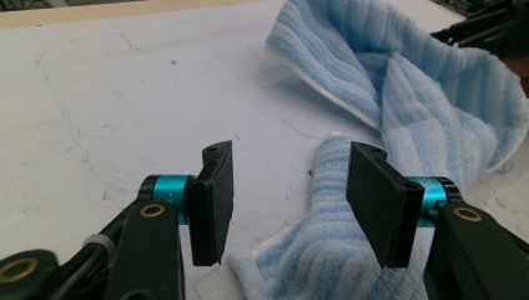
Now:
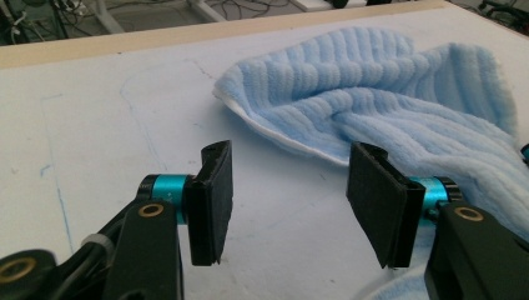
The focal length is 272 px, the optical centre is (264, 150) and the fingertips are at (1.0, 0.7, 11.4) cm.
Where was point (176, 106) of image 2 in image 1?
[97, 76]
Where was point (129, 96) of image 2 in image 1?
[45, 67]
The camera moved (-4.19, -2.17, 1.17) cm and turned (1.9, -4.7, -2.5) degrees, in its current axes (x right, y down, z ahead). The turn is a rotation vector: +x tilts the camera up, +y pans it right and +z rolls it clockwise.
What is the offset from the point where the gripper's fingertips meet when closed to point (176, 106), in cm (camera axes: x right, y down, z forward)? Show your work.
Same point in image 1: (97, 76)
Lens distortion: small
Corrected for the turn = (97, 76) rotated by (-1.9, 4.7, 2.5) degrees = (131, 82)
Shift in x = 131 − 176 = -45 px
Pixels from centre = 131 − 264 = -133 px
Depth = (focal length × move right − pixels from centre × move ahead) / shift = (272 × (-4.19) − (-133) × 1.17) / (-45) = (-1139.68 − (-155.61)) / (-45) = -984.07 / (-45) = 21.9 cm
Right of the camera = (x − centre x) × depth / focal length = (176 − 264) × 21.9 / 272 = -7.1 cm
Down from the camera = (y − centre y) × depth / focal length = (106 − 150) × 21.9 / 272 = -3.5 cm
Offset = (right, down, depth) − fingertips = (-7.1, -3.5, 21.9) − (1.0, 0.7, 11.4) = (-8.1, -4.2, 10.5) cm
Between the fingers? no
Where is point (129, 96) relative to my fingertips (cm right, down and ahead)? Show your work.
Same point in image 1: (45, 67)
Lens distortion: small
Corrected for the turn = (45, 67) rotated by (-1.9, 4.7, 2.5) degrees = (85, 73)
Shift in x = 85 − 129 = -44 px
Pixels from centre = 85 − 264 = -179 px
Depth = (focal length × move right − pixels from centre × move ahead) / shift = (272 × (-4.19) − (-179) × 1.17) / (-44) = (-1139.68 − (-209.43)) / (-44) = -930.25 / (-44) = 21.1 cm
Right of the camera ≈ -10.6 cm
Down from the camera ≈ -4.2 cm
Offset = (right, down, depth) − fingertips = (-10.6, -4.2, 21.1) − (1.0, 0.7, 11.4) = (-11.6, -4.9, 9.7) cm
Between the fingers? no
